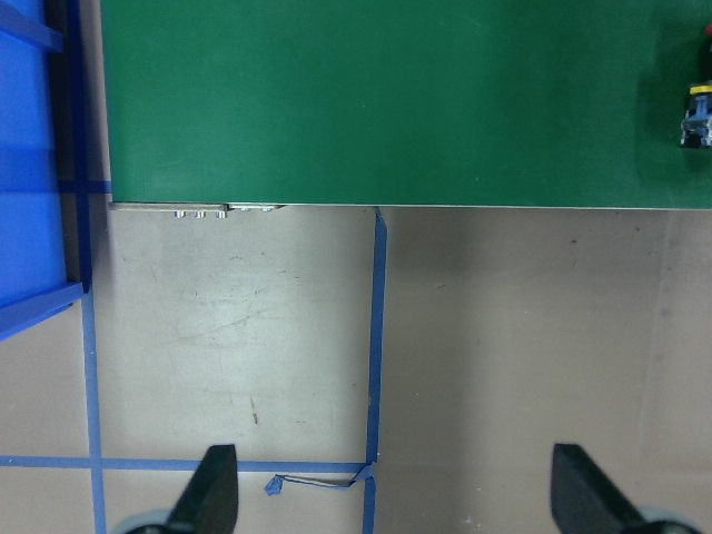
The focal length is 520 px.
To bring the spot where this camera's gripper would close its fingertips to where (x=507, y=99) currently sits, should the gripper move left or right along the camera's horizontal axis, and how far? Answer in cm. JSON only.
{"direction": "right", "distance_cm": 8.6}

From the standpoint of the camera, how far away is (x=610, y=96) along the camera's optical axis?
0.342 metres

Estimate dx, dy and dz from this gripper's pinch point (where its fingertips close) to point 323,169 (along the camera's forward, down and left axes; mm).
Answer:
(183, -124, 36)

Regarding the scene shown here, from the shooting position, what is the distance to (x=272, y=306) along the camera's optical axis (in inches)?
16.98

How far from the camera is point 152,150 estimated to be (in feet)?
1.113

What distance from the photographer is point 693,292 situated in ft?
1.436

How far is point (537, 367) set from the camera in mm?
445

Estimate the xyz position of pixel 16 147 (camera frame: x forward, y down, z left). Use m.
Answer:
(0.351, -0.083, 0.234)

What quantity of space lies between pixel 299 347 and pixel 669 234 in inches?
12.72

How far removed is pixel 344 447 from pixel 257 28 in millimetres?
338

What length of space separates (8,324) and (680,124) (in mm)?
459

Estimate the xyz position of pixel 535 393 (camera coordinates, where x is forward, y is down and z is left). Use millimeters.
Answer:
(449, 108, -154)

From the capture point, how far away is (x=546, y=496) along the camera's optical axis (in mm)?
466

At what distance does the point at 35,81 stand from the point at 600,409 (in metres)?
0.521

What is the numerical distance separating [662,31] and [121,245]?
42.3 centimetres

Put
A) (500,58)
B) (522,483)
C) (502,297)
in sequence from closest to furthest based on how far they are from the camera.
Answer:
(500,58), (502,297), (522,483)

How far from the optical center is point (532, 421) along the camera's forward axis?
17.85 inches

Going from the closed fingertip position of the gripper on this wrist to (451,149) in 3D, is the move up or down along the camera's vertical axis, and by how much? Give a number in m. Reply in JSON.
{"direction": "up", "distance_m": 0.137}

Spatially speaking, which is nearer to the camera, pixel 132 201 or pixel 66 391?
pixel 132 201

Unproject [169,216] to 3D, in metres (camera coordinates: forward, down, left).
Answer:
(0.417, -0.043, 0.153)

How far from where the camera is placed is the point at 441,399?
0.448 metres

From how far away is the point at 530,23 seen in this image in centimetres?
33.3

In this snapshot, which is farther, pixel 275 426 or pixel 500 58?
pixel 275 426

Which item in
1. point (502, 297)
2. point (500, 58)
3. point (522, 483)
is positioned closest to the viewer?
point (500, 58)

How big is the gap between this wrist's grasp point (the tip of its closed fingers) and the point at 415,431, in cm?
30.6

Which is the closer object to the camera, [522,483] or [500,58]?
[500,58]

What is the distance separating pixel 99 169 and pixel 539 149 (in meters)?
0.332
